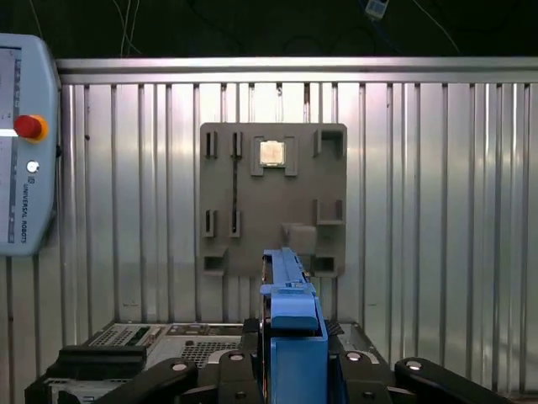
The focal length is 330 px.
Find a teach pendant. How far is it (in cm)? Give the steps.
Location: (24, 144)
Opposite edges: (30, 35), (30, 254)
Size in the image = 254 - 35 = 219 px
Physical size ≈ 29.0 cm
Depth = focal length · physical size / size in the image = 330 · 29.0 / 219 = 43.7 cm
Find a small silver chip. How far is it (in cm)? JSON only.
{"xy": [271, 152], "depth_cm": 45.8}
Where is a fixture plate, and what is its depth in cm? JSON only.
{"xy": [273, 218], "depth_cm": 47.4}
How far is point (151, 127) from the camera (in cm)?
47.8
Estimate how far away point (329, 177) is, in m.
0.47
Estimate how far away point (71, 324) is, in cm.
48.8
